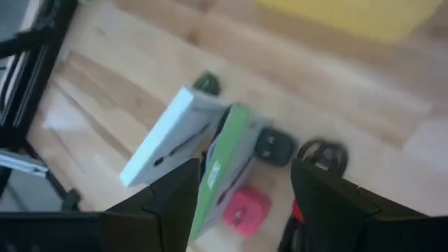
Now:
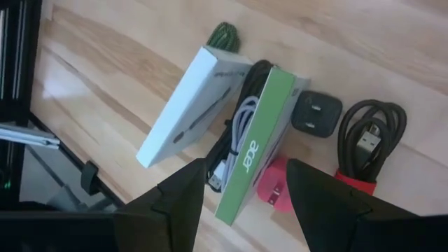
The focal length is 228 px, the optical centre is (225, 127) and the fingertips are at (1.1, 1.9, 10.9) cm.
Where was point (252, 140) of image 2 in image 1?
[216, 161]
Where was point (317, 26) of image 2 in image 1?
[281, 80]
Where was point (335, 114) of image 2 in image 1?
[287, 146]
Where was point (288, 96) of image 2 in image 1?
[245, 126]
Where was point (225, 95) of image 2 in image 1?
[203, 130]
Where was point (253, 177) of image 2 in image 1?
[215, 196]
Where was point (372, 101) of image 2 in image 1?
[321, 141]
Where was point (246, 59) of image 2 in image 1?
[223, 101]
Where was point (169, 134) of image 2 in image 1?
[150, 156]
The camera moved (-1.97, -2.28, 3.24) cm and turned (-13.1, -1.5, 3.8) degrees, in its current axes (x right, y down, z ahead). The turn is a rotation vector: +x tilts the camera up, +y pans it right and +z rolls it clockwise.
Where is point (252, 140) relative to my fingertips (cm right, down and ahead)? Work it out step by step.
Match in image 1: (216, 161)
Lens distortion: small
Corrected for the turn = (216, 161) rotated by (13.1, 1.5, -3.8) degrees = (223, 109)
Parallax in y = 109 - 140 = -31 px
Pixels from centre = 109 - 127 = -18 px
Depth = (focal length * move down - pixels from centre * move ahead) / parallax = (228 * (-2.28) - (-18) * 3.24) / (-31) = (-519.84 - (-58.32)) / (-31) = -461.52 / (-31) = 14.9 cm
Right of the camera = (x - centre x) * depth / focal length = (252 - 225) * 14.9 / 228 = 1.8 cm
Down from the camera = (y - centre y) * depth / focal length = (140 - 127) * 14.9 / 228 = 0.8 cm
From the fingertips = (right, down, depth) - fingertips = (1.8, 0.8, 14.9) - (1.1, 1.9, 10.9) = (0.7, -1.1, 4.0) cm
Between the fingers? no
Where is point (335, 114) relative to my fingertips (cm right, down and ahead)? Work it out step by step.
Match in image 1: (287, 146)
Lens distortion: small
Corrected for the turn = (287, 146) rotated by (13.1, 1.5, -3.8) degrees = (293, 89)
Parallax in x = 293 - 335 = -42 px
Pixels from centre = 293 - 225 = 68 px
Depth = (focal length * move right - pixels from centre * move ahead) / parallax = (228 * (-1.97) - 68 * 3.24) / (-42) = (-449.16 - 220.32) / (-42) = -669.48 / (-42) = 15.9 cm
Right of the camera = (x - centre x) * depth / focal length = (335 - 225) * 15.9 / 228 = 7.7 cm
Down from the camera = (y - centre y) * depth / focal length = (114 - 127) * 15.9 / 228 = -0.9 cm
From the fingertips = (right, down, depth) - fingertips = (7.7, -0.9, 15.9) - (1.1, 1.9, 10.9) = (6.6, -2.8, 5.0) cm
Between the fingers? no
